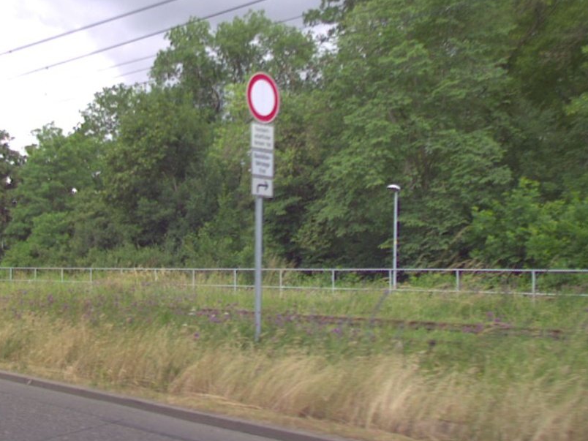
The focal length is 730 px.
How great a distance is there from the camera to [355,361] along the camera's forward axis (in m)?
6.96

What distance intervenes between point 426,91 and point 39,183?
28.2 m

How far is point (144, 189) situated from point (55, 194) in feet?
31.4

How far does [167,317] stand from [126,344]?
1.69 metres

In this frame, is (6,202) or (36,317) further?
(6,202)

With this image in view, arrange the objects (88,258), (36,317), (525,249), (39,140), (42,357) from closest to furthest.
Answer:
(42,357) → (36,317) → (525,249) → (88,258) → (39,140)

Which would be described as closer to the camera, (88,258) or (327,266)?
(327,266)

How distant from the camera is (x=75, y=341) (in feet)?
28.3

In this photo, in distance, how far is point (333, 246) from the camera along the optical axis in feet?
107

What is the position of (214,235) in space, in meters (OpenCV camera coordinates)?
(-4.32, 0.81, 39.39)

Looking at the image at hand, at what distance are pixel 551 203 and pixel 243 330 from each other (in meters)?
22.5

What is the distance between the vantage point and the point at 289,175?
34085 millimetres

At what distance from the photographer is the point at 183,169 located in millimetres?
40547

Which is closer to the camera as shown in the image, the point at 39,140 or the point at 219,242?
the point at 219,242

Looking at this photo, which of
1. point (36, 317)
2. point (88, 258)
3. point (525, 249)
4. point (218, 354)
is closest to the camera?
point (218, 354)

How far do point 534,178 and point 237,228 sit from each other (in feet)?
43.8

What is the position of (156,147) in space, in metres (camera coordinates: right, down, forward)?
(-7.25, -3.77, 37.99)

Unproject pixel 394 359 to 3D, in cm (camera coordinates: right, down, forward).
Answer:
(92, 127, 709)

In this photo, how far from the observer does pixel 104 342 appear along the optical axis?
830 centimetres

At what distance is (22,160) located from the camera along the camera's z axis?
5040 cm

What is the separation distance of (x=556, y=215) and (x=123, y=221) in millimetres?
23503

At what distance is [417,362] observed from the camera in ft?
24.0

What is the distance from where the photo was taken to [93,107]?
64.3 metres
